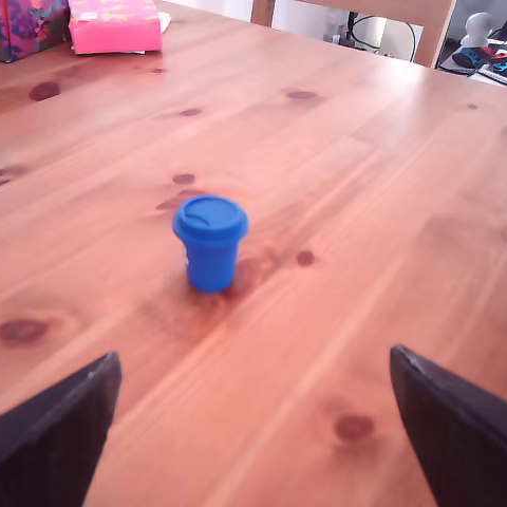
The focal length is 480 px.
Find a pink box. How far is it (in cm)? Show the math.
Location: (105, 25)
Edge pixels: (70, 26), (160, 26)
Size in pixels = 160 − 70 = 90 px
True size ≈ 8.8 cm
Depth = focal length × true size / size in pixels = 480 × 8.8 / 90 = 46.9 cm
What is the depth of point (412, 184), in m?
0.331
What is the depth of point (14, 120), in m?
0.382
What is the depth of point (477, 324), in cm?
23.4
